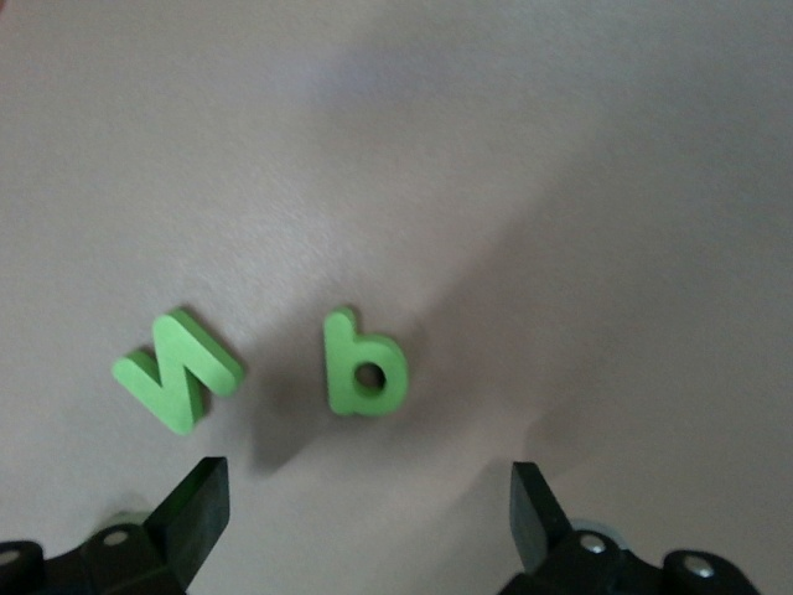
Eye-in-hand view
**Please find the distance between the flat green letters at pixel (363, 363) and the gripper's fingertips. [cm] Return JSON.**
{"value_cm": 4.4}

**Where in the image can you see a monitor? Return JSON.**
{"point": null}

